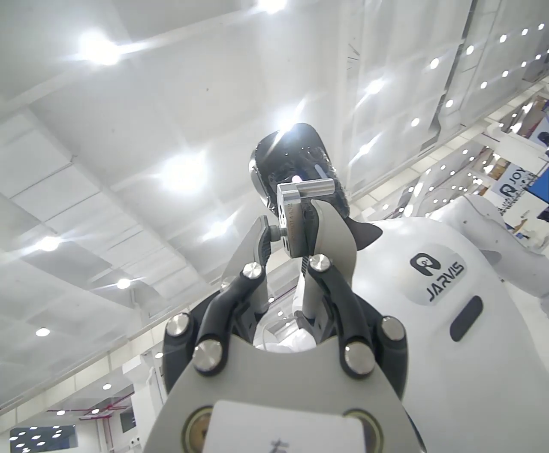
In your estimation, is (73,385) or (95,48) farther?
(73,385)

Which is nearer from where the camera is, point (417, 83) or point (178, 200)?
point (178, 200)

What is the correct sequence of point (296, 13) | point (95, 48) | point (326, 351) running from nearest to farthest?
1. point (326, 351)
2. point (95, 48)
3. point (296, 13)

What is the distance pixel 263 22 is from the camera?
2373mm

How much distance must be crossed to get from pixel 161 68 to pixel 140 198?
71.37 inches

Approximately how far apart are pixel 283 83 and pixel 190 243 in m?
3.20

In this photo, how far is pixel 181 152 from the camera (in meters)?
2.92

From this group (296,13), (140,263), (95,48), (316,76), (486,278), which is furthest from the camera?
(140,263)

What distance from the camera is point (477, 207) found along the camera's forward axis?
1.235ft

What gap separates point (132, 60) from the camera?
2.10m

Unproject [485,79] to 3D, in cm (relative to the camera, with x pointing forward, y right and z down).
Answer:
(437.6, 476.0, -324.8)

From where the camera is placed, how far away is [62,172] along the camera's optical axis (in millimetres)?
2312

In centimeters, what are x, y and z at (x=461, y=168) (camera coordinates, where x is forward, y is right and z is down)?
(549.0, 497.4, -138.1)

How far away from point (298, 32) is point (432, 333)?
3498 mm

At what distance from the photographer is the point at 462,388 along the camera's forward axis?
21.5 cm

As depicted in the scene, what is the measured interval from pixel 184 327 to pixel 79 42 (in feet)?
10.56

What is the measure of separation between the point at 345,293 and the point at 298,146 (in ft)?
1.15

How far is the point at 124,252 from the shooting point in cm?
329.9

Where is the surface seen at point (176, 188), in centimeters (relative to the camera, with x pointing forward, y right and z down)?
(320.3, -165.1, -46.9)

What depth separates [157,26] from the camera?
78.82 inches

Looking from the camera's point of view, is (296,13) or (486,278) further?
(296,13)

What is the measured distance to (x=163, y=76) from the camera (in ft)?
7.57

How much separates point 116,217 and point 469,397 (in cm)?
381.4
